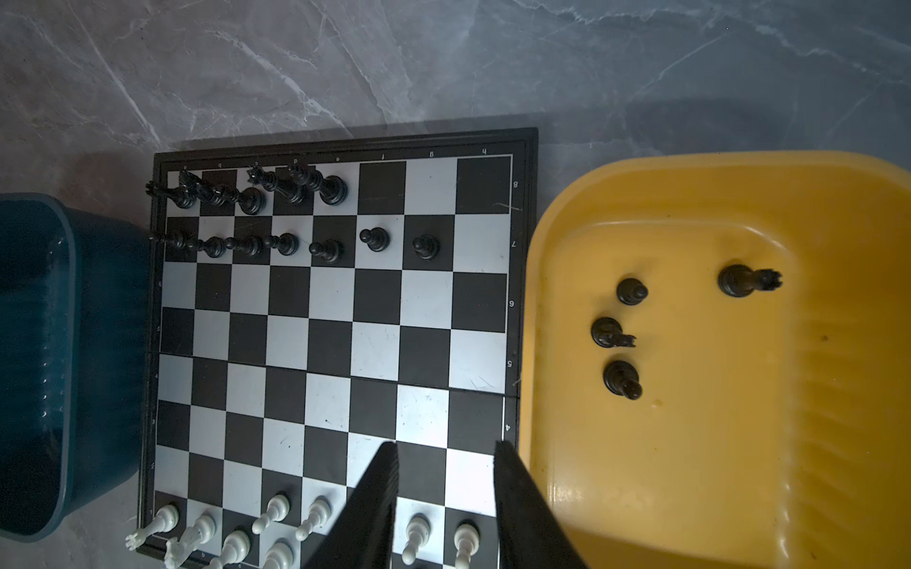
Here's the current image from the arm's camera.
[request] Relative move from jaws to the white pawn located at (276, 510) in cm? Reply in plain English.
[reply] 11.8 cm to the left, 15.6 cm down and 7.3 cm forward in the gripper frame.
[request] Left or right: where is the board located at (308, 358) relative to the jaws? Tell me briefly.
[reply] That's left.
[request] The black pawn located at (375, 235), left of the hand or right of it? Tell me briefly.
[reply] Left, judging by the image.
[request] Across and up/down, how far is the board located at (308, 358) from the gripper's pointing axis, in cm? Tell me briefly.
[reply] Move 9.7 cm to the left and 6.9 cm down.
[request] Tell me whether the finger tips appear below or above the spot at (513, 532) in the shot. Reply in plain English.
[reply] In the shot, the finger tips are above the spot at (513, 532).
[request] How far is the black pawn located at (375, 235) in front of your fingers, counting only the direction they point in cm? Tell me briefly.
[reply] Approx. 13.8 cm.
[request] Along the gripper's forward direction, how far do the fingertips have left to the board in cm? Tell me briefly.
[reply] 12.3 cm along the approach axis.
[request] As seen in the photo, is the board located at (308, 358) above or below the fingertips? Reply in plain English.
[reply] In the photo, the board located at (308, 358) is above the fingertips.
